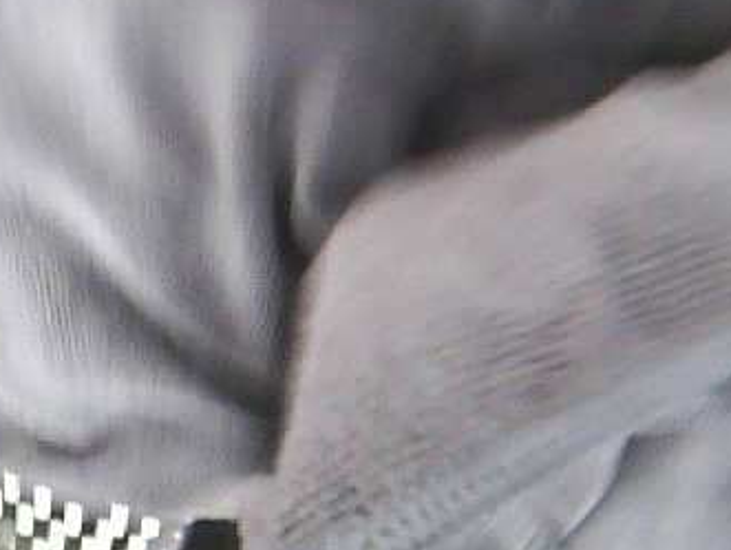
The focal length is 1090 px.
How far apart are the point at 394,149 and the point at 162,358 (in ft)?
0.242

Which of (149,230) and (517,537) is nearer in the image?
(149,230)

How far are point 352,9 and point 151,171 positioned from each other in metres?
0.057

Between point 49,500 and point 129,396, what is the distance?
4.6cm

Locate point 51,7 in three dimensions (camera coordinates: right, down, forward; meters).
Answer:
(-0.071, -0.061, 0.244)

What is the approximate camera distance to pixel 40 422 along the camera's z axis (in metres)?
0.262

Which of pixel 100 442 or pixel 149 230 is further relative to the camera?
pixel 100 442

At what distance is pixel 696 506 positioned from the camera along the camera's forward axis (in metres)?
0.279

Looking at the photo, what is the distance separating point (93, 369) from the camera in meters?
0.256

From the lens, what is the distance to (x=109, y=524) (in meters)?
0.286

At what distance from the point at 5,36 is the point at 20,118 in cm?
1.9

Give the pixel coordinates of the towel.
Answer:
(425, 272)

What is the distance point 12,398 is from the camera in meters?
0.257

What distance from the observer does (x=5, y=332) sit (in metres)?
0.251

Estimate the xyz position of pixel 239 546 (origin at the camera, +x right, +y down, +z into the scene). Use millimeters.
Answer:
(-12, 27, 106)

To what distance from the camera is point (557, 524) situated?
0.949ft

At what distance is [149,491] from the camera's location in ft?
0.908
